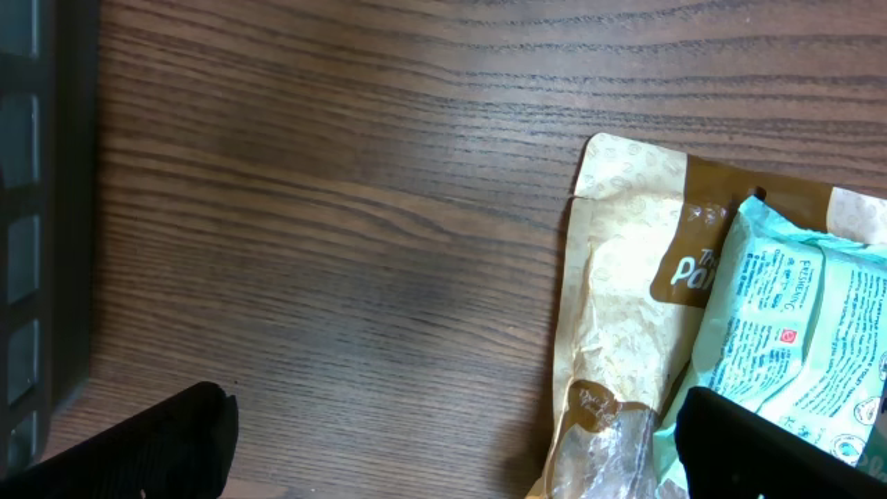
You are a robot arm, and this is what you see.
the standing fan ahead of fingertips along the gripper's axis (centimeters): Standing fan not visible
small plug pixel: Not in view
teal pack in view: Yes
